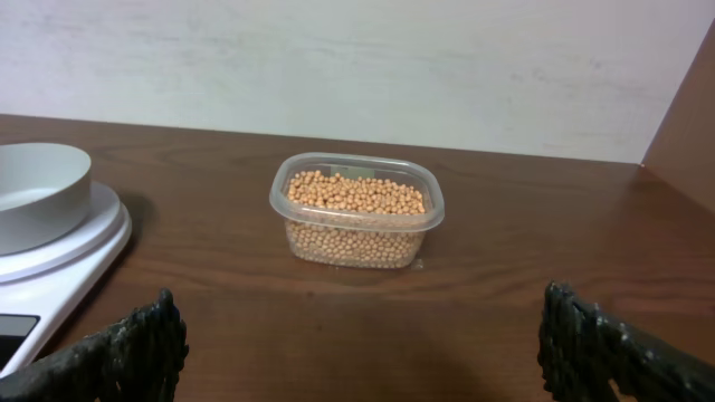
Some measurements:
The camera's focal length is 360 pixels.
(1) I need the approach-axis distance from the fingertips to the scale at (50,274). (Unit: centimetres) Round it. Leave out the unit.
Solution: 16
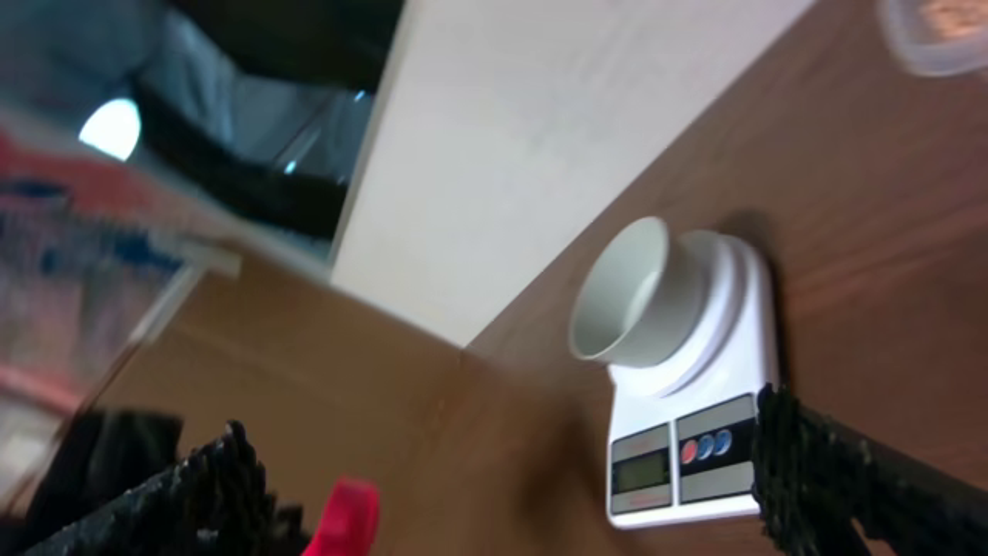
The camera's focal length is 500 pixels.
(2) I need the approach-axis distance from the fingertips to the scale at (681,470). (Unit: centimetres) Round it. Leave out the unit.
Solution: 17
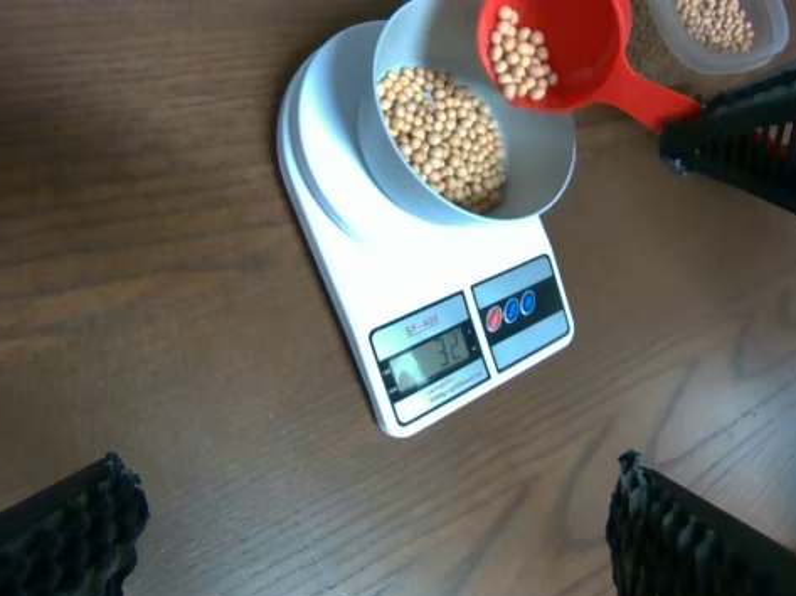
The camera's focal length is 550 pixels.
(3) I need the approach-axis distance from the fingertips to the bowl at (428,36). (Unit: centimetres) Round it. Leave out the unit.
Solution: 26
